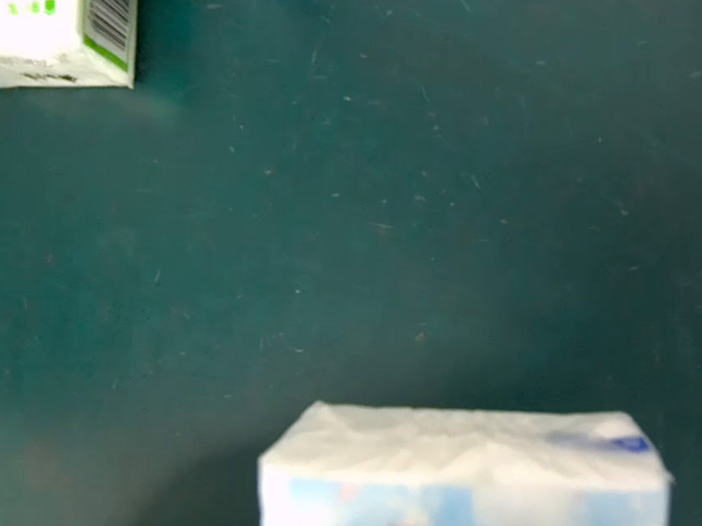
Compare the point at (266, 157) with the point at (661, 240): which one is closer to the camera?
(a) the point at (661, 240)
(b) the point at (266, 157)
a
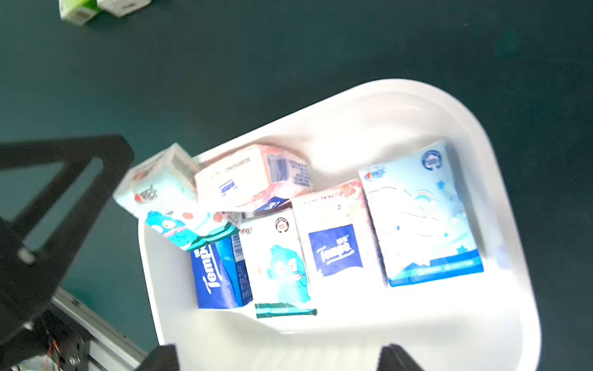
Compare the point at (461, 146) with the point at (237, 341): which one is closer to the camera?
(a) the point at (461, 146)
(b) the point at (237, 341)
a
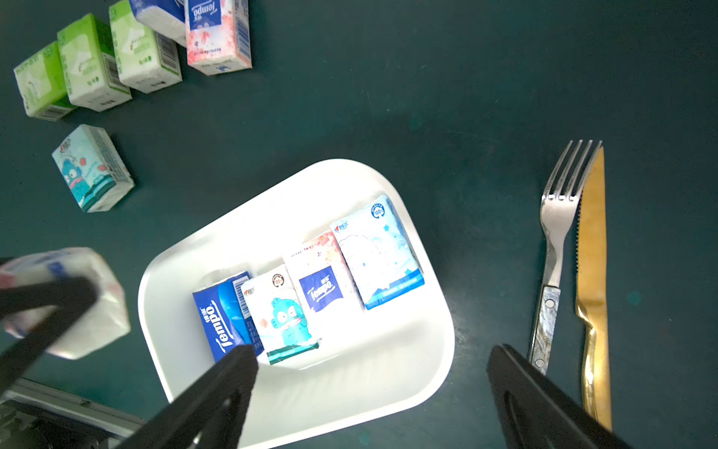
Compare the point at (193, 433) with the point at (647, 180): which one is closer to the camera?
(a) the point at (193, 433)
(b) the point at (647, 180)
a
